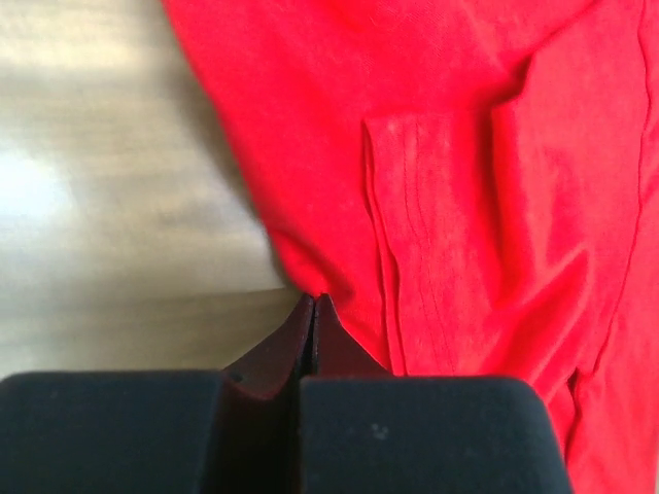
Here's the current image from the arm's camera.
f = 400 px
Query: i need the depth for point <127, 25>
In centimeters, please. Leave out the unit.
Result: 11.1
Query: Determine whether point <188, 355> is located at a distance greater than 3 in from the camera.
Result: Yes
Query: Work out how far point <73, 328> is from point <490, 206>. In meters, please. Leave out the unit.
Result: 0.166
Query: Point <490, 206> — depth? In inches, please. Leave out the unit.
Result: 7.1
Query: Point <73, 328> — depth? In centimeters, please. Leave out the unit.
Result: 11.9
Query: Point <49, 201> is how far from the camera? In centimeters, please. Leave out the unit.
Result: 11.1
